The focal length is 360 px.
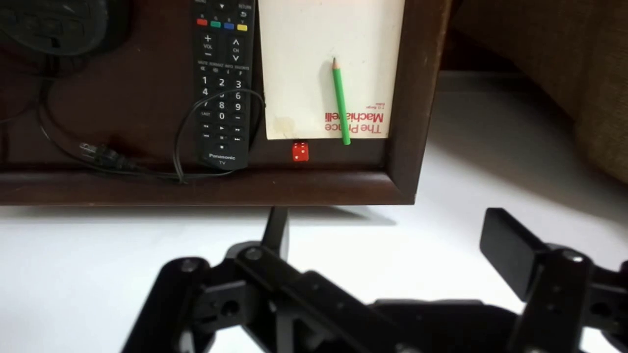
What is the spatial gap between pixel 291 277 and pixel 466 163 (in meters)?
0.526

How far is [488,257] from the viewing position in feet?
0.507

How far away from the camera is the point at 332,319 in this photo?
3.16 inches

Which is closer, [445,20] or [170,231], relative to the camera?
[445,20]

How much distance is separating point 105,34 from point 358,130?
236 millimetres

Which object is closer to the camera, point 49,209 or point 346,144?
point 346,144

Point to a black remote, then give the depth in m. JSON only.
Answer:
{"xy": [223, 97], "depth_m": 0.325}

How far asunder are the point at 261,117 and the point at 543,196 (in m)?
0.400

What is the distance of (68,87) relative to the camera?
1.143 ft

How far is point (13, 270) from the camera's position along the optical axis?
360 mm

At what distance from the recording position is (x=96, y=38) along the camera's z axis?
0.290 m

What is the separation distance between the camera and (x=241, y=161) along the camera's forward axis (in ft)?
1.180

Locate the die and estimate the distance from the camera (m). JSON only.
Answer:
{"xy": [300, 151], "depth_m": 0.373}

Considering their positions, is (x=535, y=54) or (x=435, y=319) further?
(x=535, y=54)

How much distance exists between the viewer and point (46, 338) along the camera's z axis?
1.023 ft

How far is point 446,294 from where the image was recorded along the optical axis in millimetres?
358

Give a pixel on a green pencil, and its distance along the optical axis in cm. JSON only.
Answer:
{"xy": [341, 100], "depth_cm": 34.5}

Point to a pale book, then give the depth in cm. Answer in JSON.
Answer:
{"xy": [328, 59], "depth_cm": 33.3}

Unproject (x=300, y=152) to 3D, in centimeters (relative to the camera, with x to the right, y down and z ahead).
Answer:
(-1.7, -2.6, 37.4)

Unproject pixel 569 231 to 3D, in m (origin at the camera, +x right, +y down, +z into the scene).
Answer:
(0.309, 0.065, 0.441)

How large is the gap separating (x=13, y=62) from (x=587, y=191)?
27.26 inches
